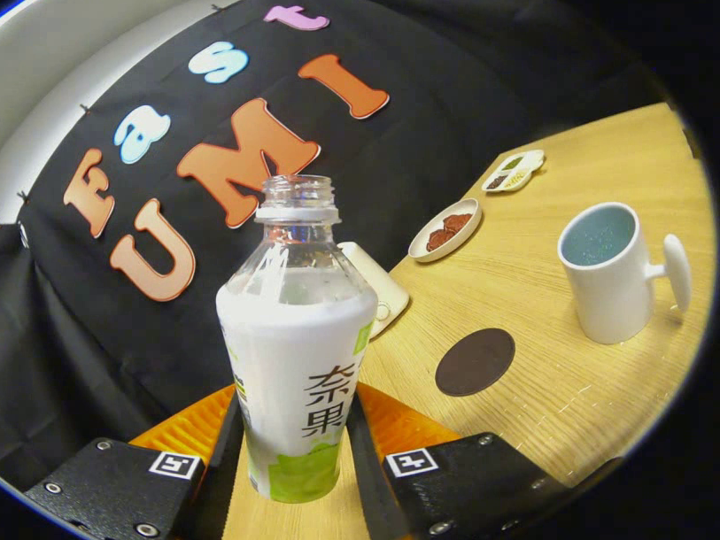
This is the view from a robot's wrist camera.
range to the bottle near column 297, row 349:
8.6 cm
the bottle near column 297, row 349 distance from the surface at column 74, row 189:
121.2 cm
the divided tray near column 514, row 170 observed depth:
58.4 cm
